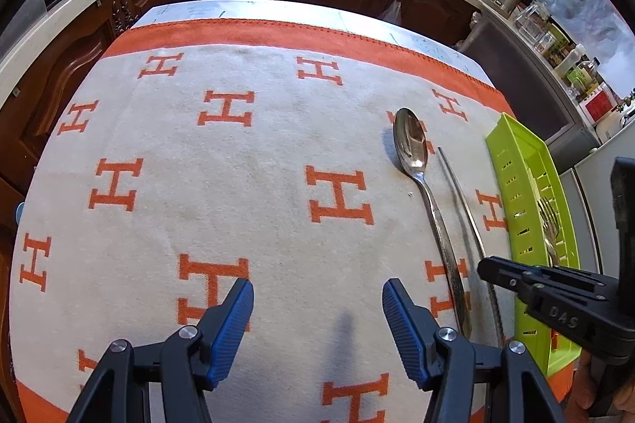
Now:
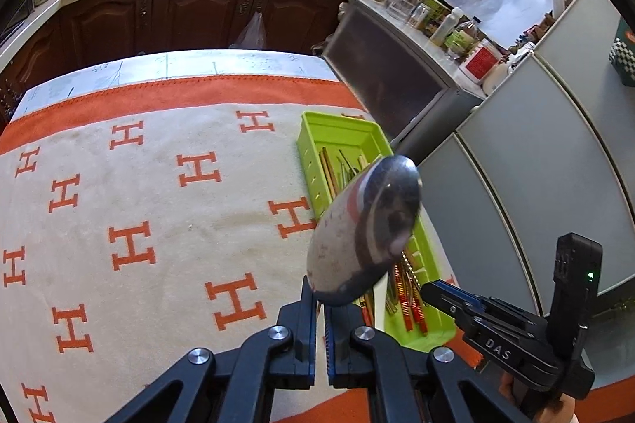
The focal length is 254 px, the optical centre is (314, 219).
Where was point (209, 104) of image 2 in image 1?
[405, 73]
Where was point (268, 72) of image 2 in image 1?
[444, 61]
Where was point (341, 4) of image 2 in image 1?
[474, 13]
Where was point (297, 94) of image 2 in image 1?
[474, 92]
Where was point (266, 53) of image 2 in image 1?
[434, 42]
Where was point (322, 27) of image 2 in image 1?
[453, 31]
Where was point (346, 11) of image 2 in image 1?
[479, 21]
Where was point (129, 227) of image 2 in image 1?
[337, 172]
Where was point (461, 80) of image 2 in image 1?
[583, 119]
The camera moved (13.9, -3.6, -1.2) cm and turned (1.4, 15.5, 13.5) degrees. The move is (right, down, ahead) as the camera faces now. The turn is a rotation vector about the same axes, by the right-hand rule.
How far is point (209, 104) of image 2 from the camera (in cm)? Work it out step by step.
Same point in image 1: (405, 73)
Lens distortion: too large to triangulate
Estimated depth ≈ 30.5 cm
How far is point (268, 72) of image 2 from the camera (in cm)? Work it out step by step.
Same point in image 1: (444, 61)
Lens distortion: too large to triangulate
Estimated depth ≈ 39.4 cm
